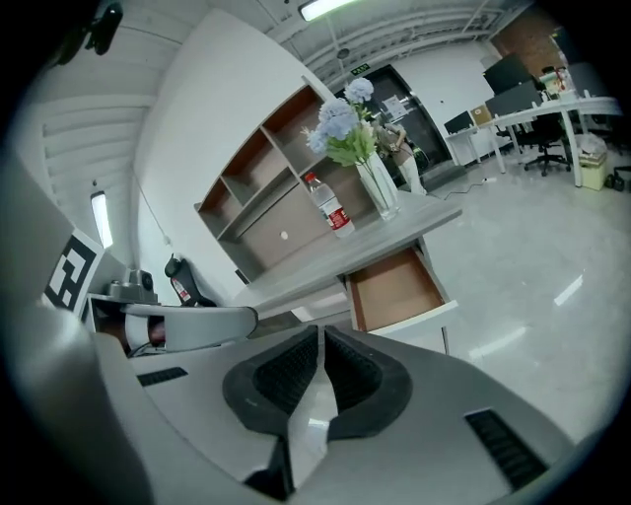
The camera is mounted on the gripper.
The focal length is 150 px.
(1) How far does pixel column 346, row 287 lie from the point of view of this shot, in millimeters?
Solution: 371 millimeters
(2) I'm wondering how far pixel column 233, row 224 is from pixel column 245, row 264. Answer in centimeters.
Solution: 26.3 centimeters
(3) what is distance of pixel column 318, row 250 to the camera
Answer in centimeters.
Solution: 52.6 centimeters
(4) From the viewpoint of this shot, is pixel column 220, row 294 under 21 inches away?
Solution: no
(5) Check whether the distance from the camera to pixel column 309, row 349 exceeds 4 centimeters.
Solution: yes
